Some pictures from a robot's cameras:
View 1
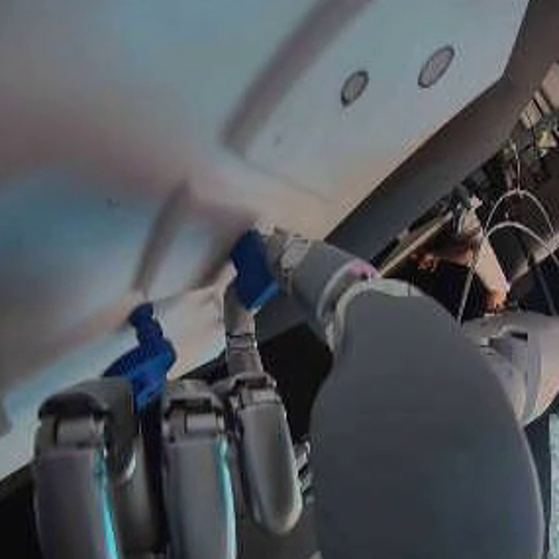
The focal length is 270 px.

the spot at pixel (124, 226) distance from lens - 0.083 m.
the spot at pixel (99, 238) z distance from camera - 0.077 m.
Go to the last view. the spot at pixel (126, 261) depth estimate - 0.096 m.
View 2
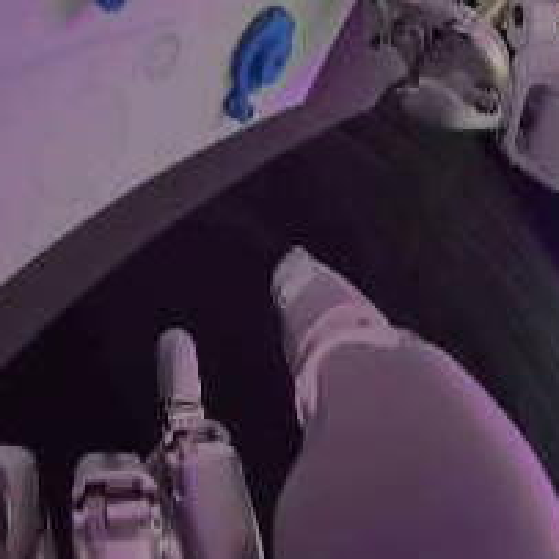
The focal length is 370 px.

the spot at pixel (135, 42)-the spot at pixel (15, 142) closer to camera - The spot at pixel (15, 142).
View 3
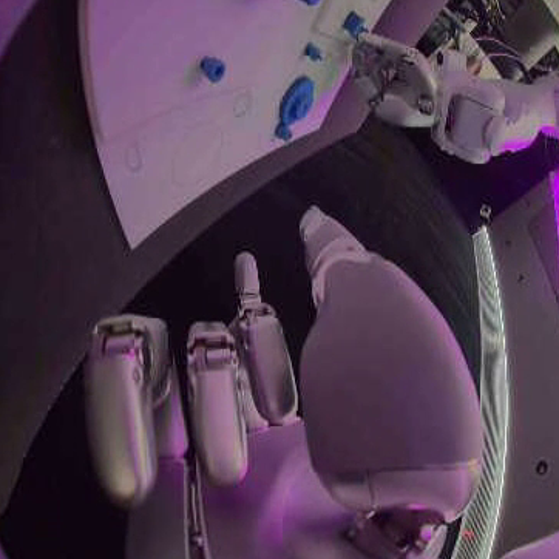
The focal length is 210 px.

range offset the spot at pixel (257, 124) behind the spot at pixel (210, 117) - 0.065 m.
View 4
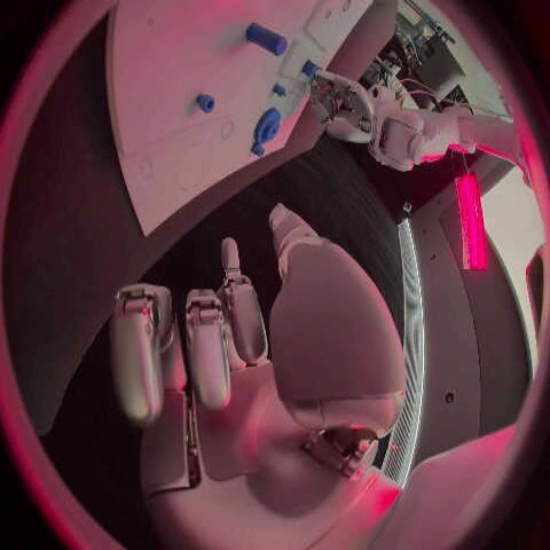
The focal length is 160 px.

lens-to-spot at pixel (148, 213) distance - 0.152 m.
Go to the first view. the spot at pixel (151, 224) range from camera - 0.091 m.
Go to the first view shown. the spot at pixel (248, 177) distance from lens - 0.106 m.
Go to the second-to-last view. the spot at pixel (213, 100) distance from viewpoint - 0.158 m.
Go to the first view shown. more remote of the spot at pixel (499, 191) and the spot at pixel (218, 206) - The spot at pixel (499, 191).
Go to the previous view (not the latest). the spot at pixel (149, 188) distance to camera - 0.165 m.
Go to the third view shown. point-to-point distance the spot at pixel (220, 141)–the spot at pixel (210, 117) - 0.034 m.
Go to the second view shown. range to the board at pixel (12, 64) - 0.124 m.
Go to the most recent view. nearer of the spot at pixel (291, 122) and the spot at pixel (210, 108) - The spot at pixel (210, 108).
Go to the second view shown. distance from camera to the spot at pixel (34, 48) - 0.128 m.
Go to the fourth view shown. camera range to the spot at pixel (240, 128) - 0.192 m.
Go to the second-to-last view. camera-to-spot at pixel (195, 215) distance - 0.276 m.
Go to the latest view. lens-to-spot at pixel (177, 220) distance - 0.231 m.
